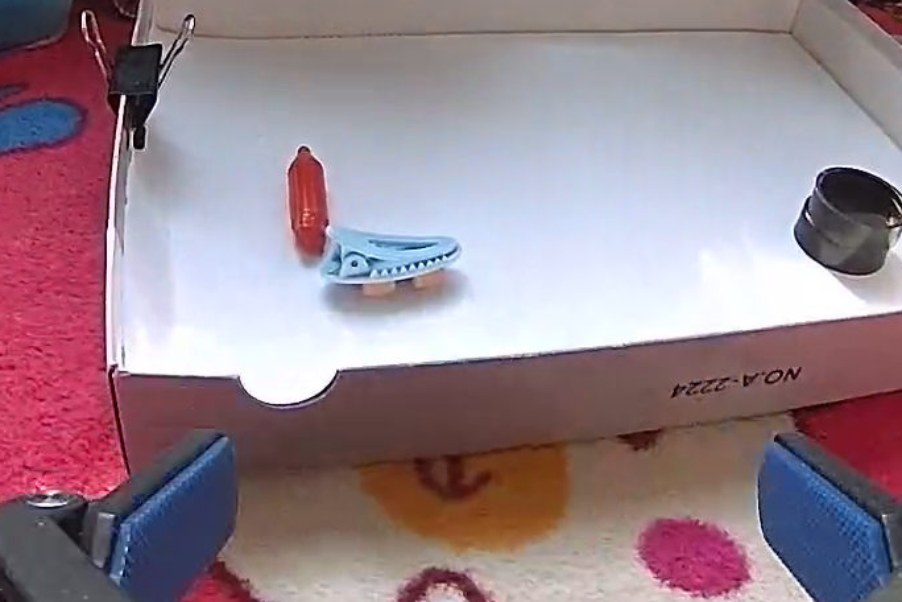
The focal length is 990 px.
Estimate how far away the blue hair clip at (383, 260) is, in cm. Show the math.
Physical size ≈ 3.4 cm
Edges: (326, 255), (451, 266)
Size in the image = √((451 - 326)² + (266 - 255)²) = 125 px
Distance from the camera = focal length · physical size / size in the image = 990 · 3.4 / 125 = 26.9 cm
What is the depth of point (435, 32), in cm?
40.2
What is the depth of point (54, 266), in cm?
26.0
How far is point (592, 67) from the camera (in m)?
0.395
